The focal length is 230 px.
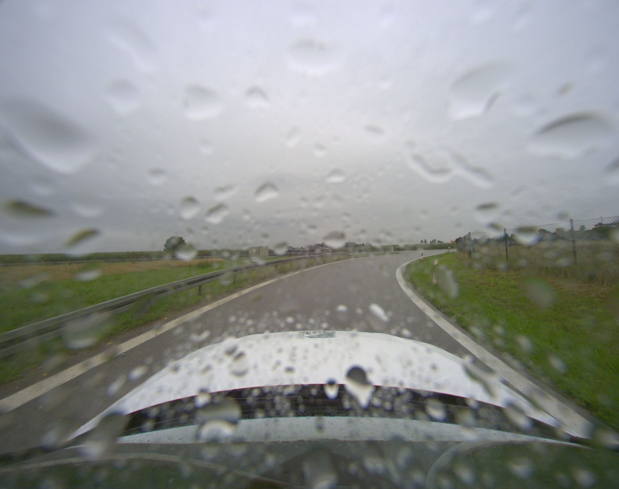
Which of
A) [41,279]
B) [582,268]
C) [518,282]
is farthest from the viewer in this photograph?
[41,279]

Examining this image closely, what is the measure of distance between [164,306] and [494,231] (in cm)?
1237

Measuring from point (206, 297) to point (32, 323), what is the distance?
10.5 feet

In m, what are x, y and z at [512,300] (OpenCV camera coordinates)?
(5.35, 1.51, 6.24)

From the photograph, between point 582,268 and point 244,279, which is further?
point 244,279

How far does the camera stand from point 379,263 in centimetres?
1794

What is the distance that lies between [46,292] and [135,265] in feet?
30.2

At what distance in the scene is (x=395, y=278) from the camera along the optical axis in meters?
10.5

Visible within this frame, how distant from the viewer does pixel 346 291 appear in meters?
7.49

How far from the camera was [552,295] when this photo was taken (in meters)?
5.77

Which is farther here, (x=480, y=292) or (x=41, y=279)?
(x=41, y=279)

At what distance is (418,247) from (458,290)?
49106mm

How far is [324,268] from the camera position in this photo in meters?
14.1

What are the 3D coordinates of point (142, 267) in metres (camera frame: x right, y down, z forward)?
(-10.34, 1.44, 14.03)

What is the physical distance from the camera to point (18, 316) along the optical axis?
459 cm

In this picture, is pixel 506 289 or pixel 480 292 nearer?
pixel 506 289

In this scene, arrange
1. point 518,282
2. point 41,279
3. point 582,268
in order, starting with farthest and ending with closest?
point 41,279
point 518,282
point 582,268

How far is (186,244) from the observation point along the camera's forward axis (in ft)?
252

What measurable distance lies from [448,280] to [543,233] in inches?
139

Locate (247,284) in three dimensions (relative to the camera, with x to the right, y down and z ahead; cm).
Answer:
(-244, 151, 846)

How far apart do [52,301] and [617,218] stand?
557 inches

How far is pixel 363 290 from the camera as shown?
24.7 feet

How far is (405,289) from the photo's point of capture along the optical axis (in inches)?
310
